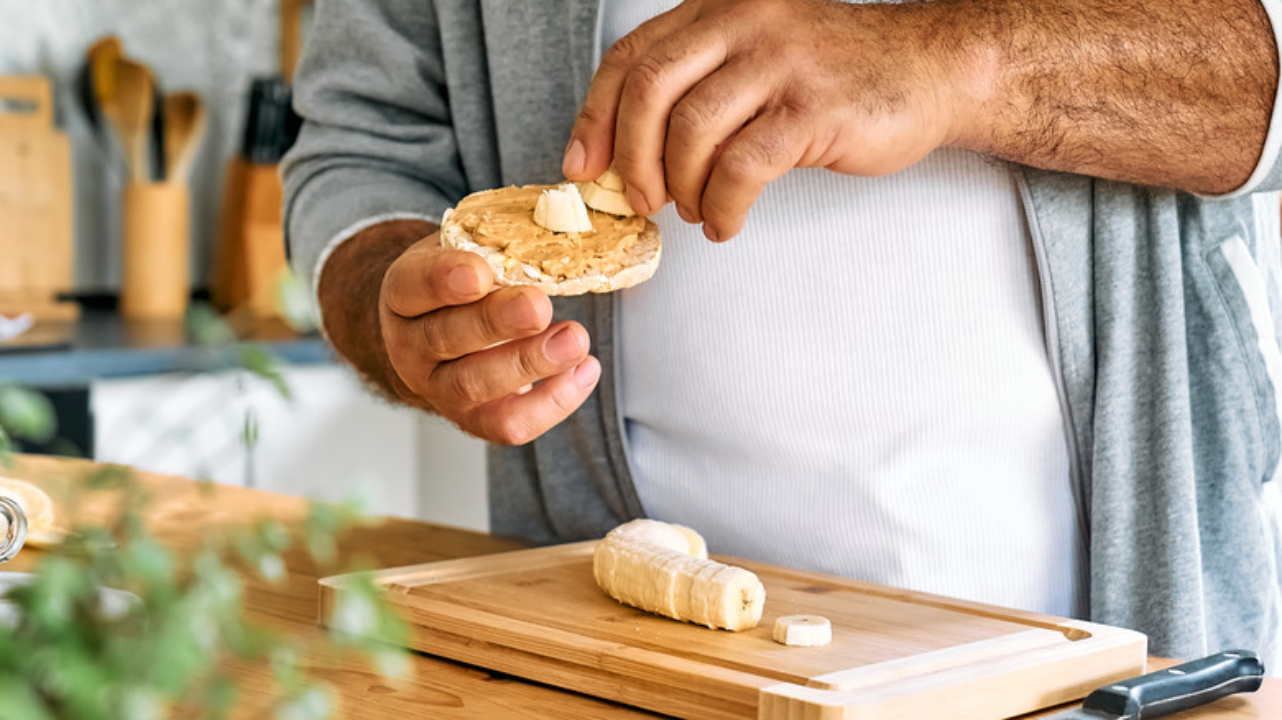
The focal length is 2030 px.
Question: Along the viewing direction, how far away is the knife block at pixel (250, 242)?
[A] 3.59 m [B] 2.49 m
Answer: B

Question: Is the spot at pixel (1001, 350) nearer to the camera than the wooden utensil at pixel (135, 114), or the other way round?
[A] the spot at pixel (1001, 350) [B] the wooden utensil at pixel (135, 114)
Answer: A

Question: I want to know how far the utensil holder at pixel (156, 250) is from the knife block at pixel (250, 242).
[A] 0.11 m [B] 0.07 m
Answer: A

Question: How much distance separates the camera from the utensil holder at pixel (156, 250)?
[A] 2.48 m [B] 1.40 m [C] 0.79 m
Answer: A

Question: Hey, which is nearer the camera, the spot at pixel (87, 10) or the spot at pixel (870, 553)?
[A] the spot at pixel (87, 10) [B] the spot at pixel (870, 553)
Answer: B

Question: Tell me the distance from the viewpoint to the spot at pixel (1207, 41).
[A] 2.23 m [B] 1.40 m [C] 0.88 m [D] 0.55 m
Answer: B

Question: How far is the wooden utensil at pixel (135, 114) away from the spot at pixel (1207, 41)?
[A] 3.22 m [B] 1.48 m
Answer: B

